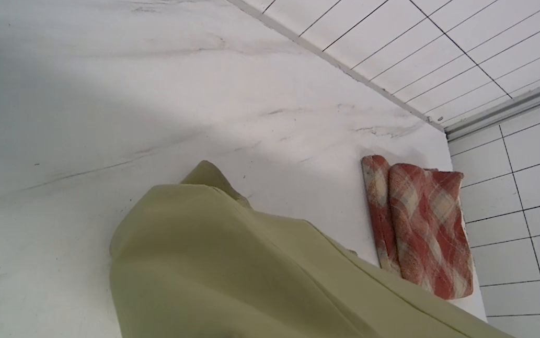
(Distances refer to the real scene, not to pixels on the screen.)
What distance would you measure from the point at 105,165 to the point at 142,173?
0.03m

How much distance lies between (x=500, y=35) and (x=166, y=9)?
1.830ft

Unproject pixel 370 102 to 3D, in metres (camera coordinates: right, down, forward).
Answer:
(0.182, -0.112, 0.663)

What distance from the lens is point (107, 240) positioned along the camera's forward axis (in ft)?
0.92

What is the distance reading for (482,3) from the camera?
565mm

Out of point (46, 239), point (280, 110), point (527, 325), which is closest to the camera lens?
point (46, 239)

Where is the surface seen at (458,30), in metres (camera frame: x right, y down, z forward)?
(0.311, -0.214, 0.613)

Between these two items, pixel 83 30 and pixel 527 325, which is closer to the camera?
pixel 83 30

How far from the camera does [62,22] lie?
31.1 cm

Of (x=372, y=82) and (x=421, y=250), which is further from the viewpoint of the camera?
(x=372, y=82)

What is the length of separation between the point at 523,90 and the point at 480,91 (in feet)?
0.30

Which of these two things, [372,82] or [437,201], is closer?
[437,201]

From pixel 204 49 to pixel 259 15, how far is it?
0.15 meters

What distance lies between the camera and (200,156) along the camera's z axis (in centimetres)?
37.0

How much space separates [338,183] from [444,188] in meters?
0.23

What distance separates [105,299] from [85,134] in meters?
0.13

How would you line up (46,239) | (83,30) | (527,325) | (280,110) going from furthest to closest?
(527,325), (280,110), (83,30), (46,239)

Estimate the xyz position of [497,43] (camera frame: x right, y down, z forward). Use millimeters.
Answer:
(395, -204, 648)

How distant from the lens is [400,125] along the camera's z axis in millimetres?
719

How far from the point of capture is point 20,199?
0.25m

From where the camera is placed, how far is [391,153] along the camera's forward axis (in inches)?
26.09

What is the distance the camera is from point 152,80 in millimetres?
358

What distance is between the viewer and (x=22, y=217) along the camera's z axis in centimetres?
24.5
